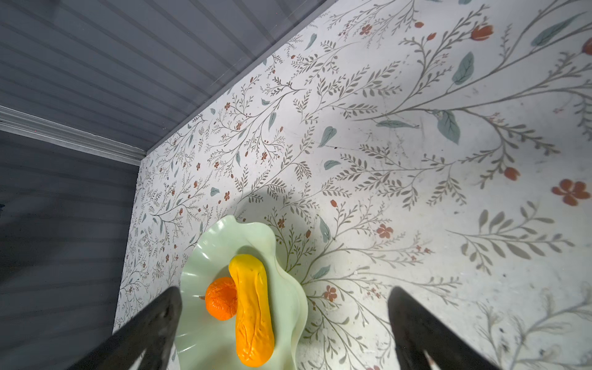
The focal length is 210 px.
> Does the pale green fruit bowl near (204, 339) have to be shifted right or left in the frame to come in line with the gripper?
Right.
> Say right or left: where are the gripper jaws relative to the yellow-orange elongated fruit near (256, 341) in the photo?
Right.
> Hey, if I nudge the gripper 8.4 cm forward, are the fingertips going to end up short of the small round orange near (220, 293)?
Yes.
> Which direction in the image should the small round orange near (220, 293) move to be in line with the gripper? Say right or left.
Right.
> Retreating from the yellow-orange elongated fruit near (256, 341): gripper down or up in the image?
Up.
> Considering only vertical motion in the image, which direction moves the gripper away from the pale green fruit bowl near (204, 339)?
Up.
